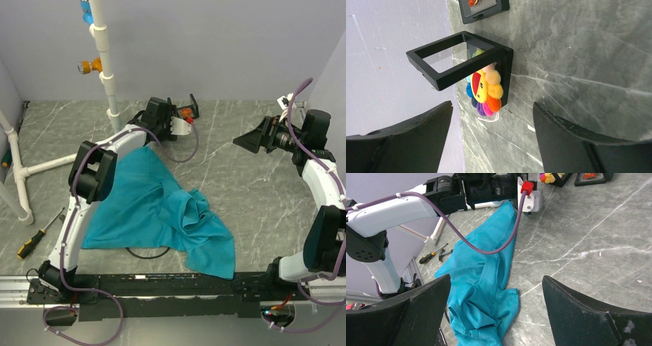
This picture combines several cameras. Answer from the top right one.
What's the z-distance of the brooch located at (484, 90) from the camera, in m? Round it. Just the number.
0.16
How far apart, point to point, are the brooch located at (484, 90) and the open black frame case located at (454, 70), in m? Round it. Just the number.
0.05
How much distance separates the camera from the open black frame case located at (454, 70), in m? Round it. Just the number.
0.12
